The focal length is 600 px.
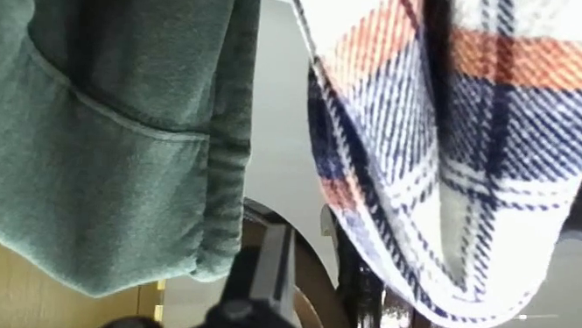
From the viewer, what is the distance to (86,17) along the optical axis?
0.703 ft

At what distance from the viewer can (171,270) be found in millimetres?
233

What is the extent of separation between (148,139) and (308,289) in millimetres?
108

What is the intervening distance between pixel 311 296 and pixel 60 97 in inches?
5.31

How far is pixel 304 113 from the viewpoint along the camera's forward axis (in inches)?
99.25

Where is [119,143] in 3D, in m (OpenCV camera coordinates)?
(-0.058, -0.007, 0.210)

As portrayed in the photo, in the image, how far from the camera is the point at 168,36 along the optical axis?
0.676 feet

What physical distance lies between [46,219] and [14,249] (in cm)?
1.5

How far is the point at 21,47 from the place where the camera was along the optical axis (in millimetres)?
199

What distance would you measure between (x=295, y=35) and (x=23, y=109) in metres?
2.352

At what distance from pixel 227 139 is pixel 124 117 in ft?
0.132

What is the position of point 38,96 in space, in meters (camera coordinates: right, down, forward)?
(-0.084, -0.023, 0.208)

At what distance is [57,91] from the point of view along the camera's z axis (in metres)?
0.214

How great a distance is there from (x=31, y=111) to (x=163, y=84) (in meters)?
0.043

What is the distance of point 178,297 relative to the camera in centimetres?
230.3

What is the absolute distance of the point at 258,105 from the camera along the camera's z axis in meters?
2.443

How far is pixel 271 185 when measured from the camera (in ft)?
8.137

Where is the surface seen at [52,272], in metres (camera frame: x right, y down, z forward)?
(-0.083, 0.038, 0.216)
